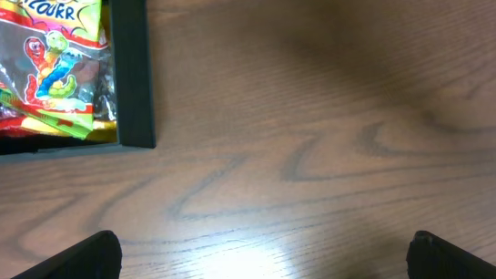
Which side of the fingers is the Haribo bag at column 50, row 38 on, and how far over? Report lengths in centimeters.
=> 19 centimeters left
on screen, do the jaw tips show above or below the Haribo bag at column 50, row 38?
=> below
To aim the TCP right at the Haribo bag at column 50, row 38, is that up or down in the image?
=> up
